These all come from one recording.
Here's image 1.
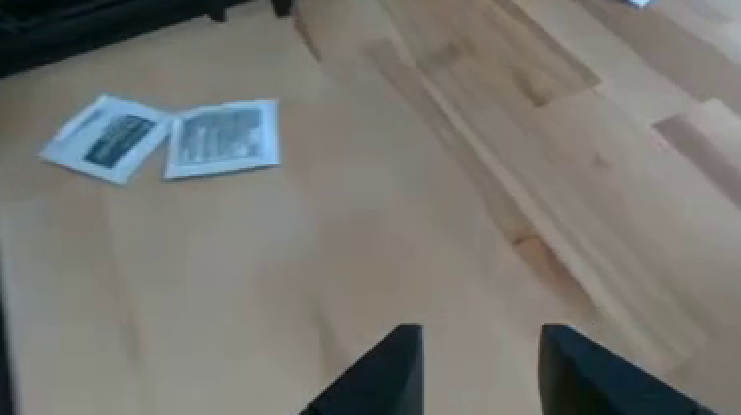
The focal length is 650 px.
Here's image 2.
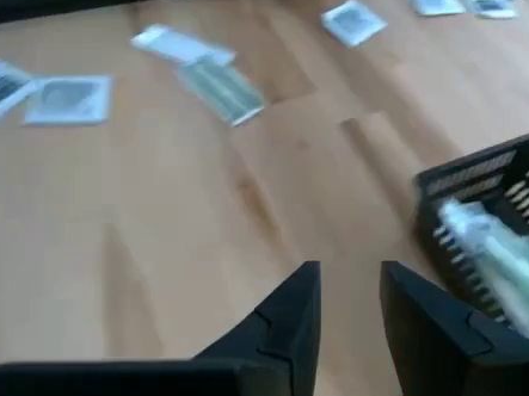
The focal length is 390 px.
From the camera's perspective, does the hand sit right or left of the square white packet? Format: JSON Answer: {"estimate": "right"}
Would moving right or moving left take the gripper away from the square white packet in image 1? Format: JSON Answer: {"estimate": "right"}
